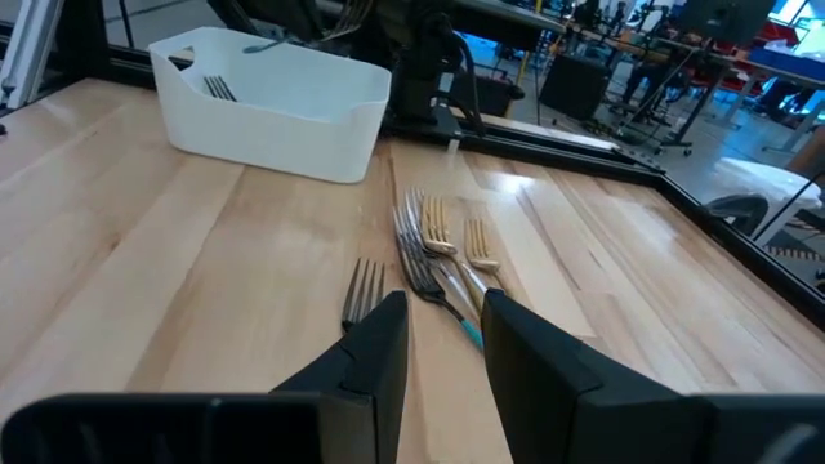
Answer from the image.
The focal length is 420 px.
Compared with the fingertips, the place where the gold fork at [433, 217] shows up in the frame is higher.
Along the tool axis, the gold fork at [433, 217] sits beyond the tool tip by 24.3 cm.
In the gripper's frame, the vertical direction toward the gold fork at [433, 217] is down.
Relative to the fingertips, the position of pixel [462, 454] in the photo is lower.
